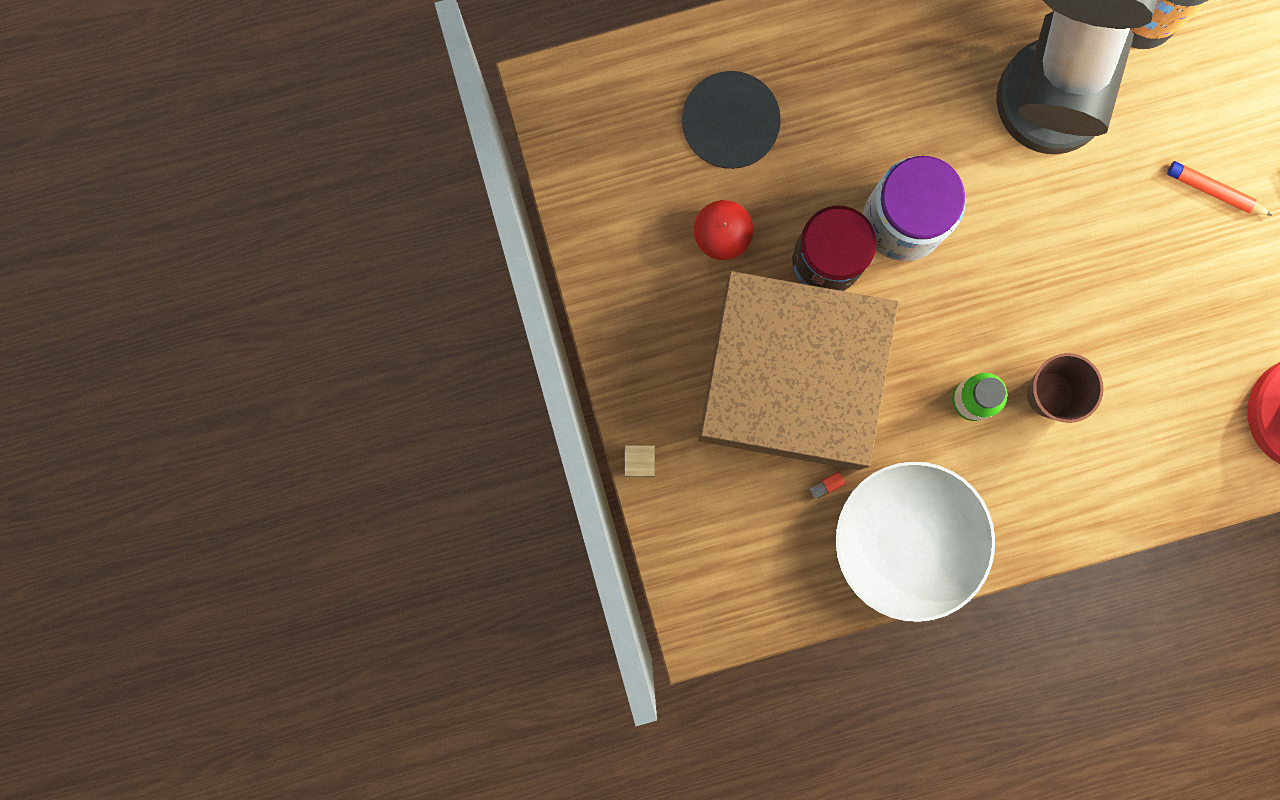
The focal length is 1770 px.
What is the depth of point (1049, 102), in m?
1.712
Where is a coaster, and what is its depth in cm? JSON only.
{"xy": [731, 119], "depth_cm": 185.0}
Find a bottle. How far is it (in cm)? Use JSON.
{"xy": [979, 397], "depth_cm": 174.0}
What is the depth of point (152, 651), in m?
2.422
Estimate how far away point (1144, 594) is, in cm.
242.8
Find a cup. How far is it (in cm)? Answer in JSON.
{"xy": [1066, 388], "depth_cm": 182.7}
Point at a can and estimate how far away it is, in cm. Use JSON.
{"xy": [834, 248], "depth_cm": 173.2}
